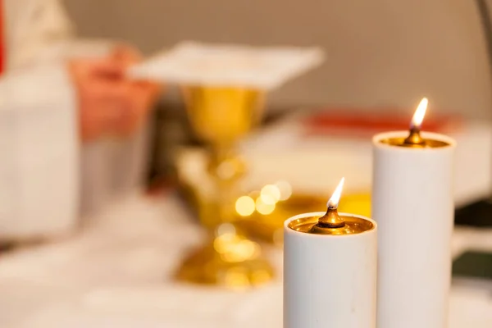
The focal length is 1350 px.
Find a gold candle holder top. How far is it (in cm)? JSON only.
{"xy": [332, 220], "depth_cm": 95.5}
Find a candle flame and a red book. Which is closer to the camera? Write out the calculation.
Candle flame: at (419, 114), depth: about 106.1 cm
Red book: at (371, 123), depth: about 196.7 cm
Depths: 106.1 < 196.7
Closer to the camera: candle flame
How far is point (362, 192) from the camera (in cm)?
152.5
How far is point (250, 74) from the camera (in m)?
1.29
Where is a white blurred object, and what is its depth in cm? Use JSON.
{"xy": [230, 65], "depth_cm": 133.0}
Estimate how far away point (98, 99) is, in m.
1.57
